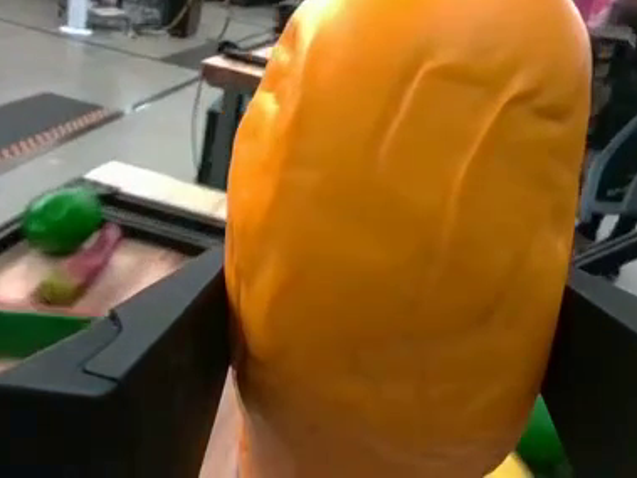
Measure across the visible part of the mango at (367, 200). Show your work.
True span: about 5.3 cm
Endpoints: (227, 188), (573, 220)
Span in pixels = sqrt((573 - 227)^2 + (220 - 188)^2) = 347 px
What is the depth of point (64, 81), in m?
3.808
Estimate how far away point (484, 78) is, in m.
0.075
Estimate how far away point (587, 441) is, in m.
0.081
